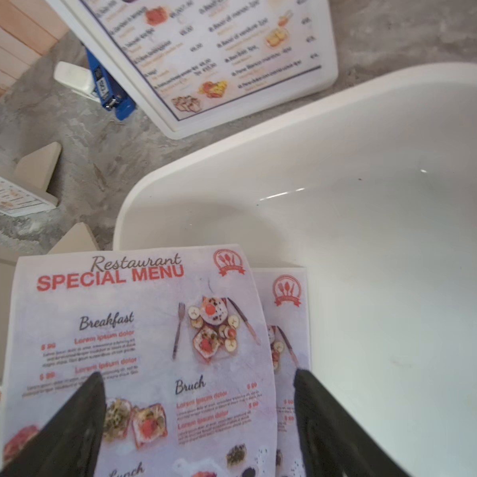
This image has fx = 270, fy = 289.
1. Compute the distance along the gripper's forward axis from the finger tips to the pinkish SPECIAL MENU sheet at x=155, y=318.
The pinkish SPECIAL MENU sheet at x=155, y=318: 52mm.
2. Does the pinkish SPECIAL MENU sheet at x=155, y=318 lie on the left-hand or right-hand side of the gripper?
For the pinkish SPECIAL MENU sheet at x=155, y=318, it's left.
